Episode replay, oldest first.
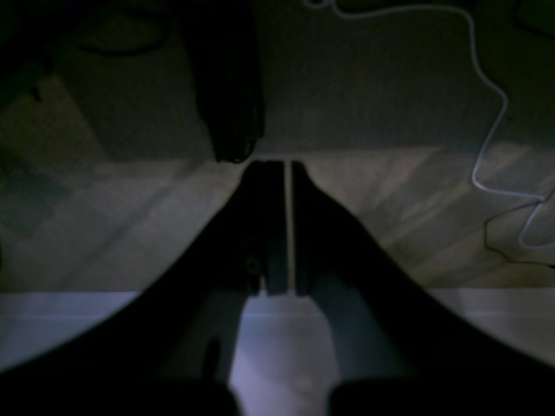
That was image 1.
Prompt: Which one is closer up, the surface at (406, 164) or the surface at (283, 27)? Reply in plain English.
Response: Closer: the surface at (283, 27)

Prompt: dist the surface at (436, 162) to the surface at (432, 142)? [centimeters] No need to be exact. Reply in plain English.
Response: Close to 6 centimetres.

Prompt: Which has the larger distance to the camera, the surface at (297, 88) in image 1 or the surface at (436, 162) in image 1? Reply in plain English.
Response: The surface at (436, 162) in image 1 lies farther out.

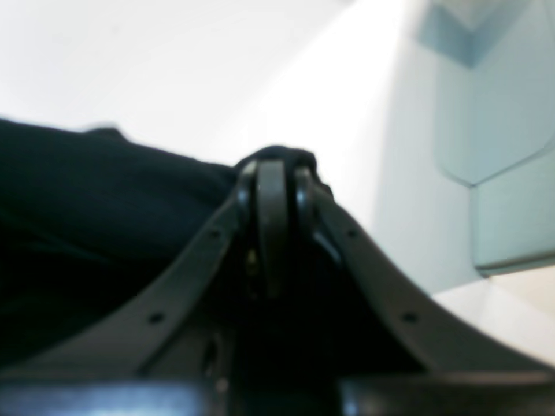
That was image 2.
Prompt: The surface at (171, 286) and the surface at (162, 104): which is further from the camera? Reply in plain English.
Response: Probably the surface at (162, 104).

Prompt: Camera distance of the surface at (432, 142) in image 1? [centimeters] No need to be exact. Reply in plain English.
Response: Close to 68 centimetres.

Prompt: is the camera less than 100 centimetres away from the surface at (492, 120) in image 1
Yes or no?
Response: Yes.

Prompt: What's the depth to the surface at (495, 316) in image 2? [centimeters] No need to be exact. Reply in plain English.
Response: Estimated at 31 centimetres.

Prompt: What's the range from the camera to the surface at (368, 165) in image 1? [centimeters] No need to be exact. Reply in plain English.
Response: Around 73 centimetres.

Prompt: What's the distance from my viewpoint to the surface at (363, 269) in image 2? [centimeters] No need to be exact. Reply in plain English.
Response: The camera is 7 centimetres from the surface at (363, 269) in image 2.

